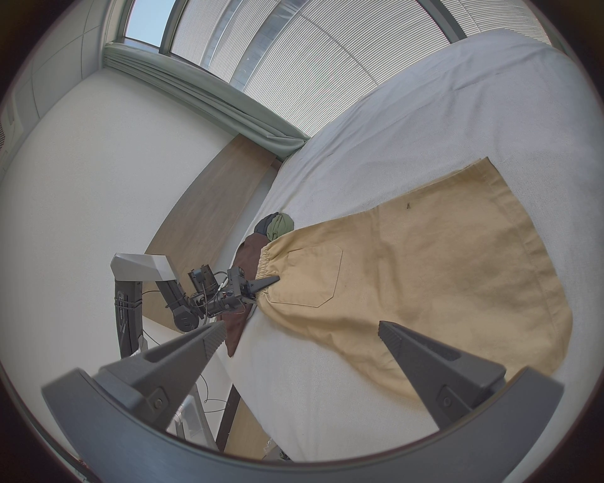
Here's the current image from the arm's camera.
**Point (411, 118) is how far from the camera in centimetres? Roughly is fine. Tell me briefly.**
About 30 centimetres from the camera.

**Which of point (365, 102) and point (326, 303) is at the greater distance from the camera? Tell me briefly.**
Point (365, 102), it's more distant.

**Along the viewing direction, how far away is point (366, 360) in centimetres? Roughly is fine. Tell me briefly.**
The depth is 16 centimetres.

**Next, the distance between point (281, 112) and point (263, 255). Report lengths in centimetres. Roughly is fine. Tell me briefly.**
It's about 122 centimetres.

**Which is the closer of the two, point (263, 255) or point (226, 111)? Tell me briefly.**
Point (263, 255) is nearer.

**dist point (411, 118) to point (365, 102) in centimetres? Roughly is fine. Tell me briefly.**
It comes to 54 centimetres.

